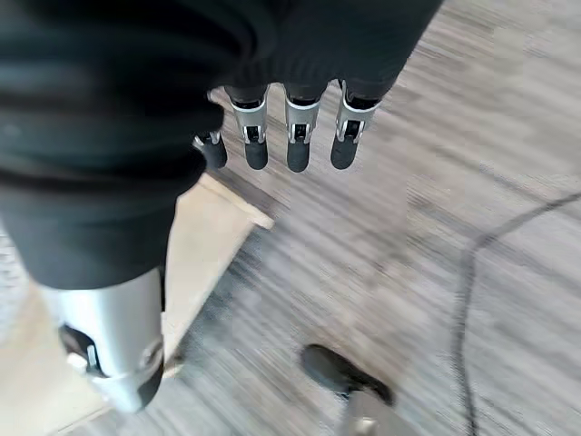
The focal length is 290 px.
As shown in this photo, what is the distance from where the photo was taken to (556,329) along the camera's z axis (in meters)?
0.463

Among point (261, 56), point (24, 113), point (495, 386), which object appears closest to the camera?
point (24, 113)

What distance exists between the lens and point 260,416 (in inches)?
21.30

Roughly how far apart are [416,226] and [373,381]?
290 mm

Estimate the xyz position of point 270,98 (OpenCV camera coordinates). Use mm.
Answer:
(-15, -293, 634)

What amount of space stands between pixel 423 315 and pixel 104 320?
555 millimetres

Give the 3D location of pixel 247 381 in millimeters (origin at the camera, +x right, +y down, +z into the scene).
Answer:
(-58, 291, 555)

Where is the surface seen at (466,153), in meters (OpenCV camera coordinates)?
(0.347, -0.142, 0.530)

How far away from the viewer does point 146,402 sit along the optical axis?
3.23 inches

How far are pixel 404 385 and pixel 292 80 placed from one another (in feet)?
1.883

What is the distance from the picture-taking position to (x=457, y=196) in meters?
0.524

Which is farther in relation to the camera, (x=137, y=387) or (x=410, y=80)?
(x=410, y=80)

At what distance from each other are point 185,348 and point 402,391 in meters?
0.420

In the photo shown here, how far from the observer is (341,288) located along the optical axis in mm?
545

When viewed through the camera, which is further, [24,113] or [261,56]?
[261,56]

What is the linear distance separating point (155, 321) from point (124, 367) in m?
0.012

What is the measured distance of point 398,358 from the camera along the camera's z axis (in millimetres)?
517

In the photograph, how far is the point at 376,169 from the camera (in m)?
0.561

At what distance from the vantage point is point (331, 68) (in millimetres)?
89

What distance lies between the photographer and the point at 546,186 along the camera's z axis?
0.496 metres

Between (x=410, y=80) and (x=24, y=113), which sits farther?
(x=410, y=80)

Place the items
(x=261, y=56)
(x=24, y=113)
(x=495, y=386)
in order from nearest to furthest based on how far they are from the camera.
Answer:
1. (x=24, y=113)
2. (x=261, y=56)
3. (x=495, y=386)

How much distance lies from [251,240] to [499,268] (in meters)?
0.448
